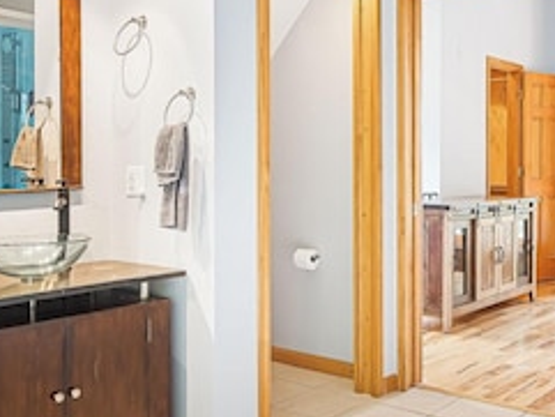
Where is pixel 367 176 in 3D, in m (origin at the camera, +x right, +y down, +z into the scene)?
(0.47, -0.17, 3.62)

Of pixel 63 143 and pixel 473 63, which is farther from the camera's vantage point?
pixel 473 63

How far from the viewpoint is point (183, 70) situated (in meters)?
2.93

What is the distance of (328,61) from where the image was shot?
3.92 metres

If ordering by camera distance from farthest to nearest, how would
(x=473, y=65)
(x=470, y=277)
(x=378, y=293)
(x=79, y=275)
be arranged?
1. (x=473, y=65)
2. (x=470, y=277)
3. (x=378, y=293)
4. (x=79, y=275)

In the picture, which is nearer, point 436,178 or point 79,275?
point 79,275

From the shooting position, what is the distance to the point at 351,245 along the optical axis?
12.5 feet

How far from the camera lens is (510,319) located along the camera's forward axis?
530 cm

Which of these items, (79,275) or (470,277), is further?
(470,277)

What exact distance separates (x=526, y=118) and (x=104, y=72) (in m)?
4.96

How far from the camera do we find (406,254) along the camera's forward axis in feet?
12.1

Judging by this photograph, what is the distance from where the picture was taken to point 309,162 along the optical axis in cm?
403

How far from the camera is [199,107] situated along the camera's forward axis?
9.44 ft

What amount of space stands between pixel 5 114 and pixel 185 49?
2.43 feet

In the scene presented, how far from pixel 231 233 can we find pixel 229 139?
0.37 m

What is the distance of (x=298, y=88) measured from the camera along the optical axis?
13.3 ft

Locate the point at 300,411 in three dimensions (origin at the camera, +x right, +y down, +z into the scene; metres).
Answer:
(0.13, 0.96, 3.50)

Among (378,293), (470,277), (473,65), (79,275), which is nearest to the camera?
(79,275)

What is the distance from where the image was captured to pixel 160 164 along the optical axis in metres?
2.89

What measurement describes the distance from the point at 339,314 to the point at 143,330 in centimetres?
140

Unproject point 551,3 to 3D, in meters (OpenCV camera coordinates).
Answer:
(3.03, -2.27, 7.56)

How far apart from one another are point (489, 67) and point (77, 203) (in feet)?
14.7

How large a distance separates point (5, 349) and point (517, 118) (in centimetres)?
569
